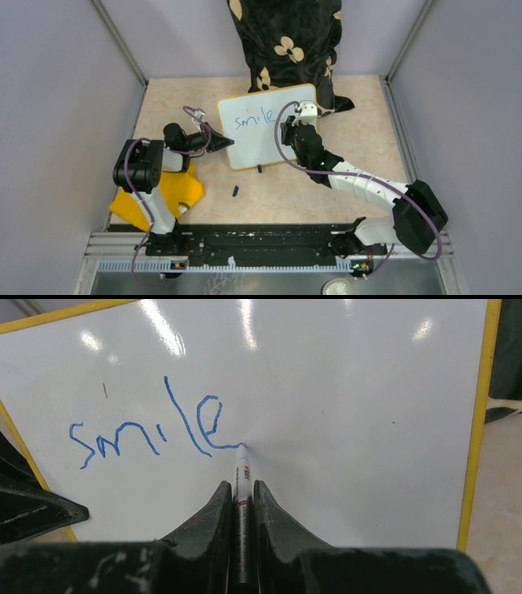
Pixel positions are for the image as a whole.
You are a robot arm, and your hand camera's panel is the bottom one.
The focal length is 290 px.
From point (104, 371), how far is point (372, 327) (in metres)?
0.178

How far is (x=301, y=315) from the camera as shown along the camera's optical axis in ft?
0.547

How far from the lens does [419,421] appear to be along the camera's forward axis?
182 mm

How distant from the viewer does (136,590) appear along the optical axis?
31mm

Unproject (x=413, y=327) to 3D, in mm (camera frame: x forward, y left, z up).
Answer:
(160, -84, 65)

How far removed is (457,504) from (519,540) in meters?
0.148

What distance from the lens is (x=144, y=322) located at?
18.3 cm

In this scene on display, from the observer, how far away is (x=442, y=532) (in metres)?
0.217

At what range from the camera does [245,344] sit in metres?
0.179

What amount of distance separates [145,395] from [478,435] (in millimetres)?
219

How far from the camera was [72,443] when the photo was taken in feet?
0.772

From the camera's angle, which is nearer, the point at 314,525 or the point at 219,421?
the point at 219,421

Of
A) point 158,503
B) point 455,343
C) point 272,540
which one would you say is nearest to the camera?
point 272,540

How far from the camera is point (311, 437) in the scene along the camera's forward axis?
0.199m

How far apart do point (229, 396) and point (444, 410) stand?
133 millimetres

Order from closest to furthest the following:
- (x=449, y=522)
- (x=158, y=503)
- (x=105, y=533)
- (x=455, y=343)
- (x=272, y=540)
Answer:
(x=272, y=540)
(x=455, y=343)
(x=449, y=522)
(x=158, y=503)
(x=105, y=533)

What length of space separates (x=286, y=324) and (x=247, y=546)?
0.421ft

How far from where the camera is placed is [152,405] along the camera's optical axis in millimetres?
208

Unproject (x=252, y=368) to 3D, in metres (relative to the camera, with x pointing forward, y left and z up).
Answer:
(0.185, 0.005, 0.050)

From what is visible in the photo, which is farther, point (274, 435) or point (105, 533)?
point (105, 533)

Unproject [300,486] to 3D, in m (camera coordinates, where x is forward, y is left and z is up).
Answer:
(0.219, -0.029, -0.030)

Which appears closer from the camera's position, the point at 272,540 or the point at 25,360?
the point at 272,540

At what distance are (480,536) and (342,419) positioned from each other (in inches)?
8.81
